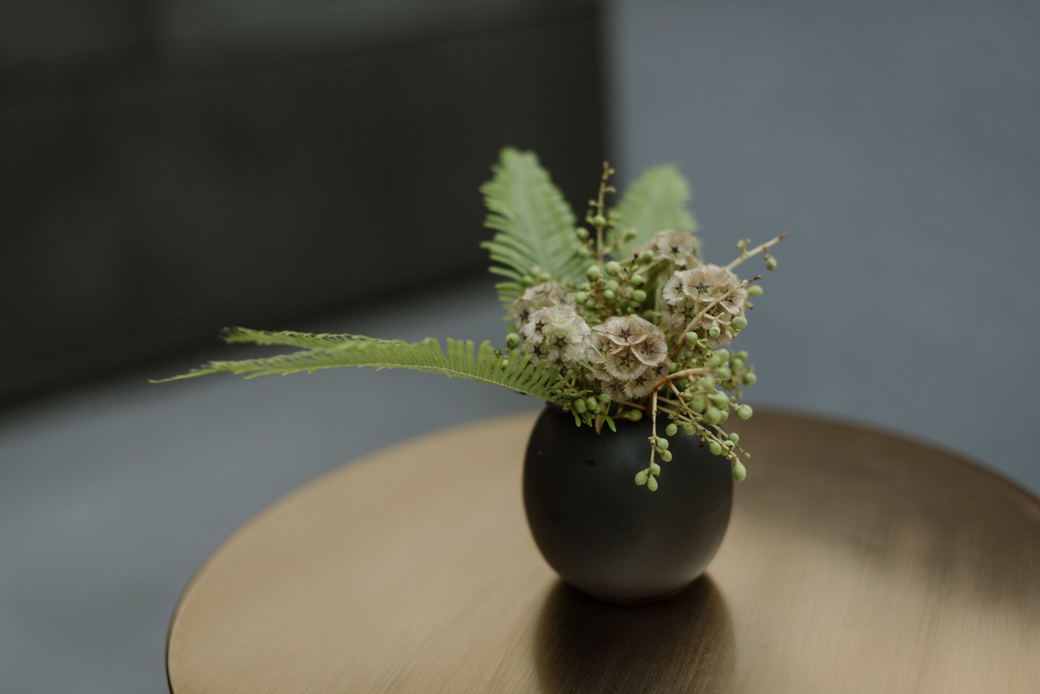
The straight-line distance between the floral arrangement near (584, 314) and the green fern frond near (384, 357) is ten centimetres.
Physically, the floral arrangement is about twenty-seven centimetres in length.
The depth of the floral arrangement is sixty-eight centimetres.
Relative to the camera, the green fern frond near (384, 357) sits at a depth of sixty-four centimetres.
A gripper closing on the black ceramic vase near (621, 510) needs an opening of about nine centimetres.
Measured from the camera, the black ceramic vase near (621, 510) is sixty-five centimetres away.
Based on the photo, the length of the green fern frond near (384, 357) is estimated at eighteen centimetres.
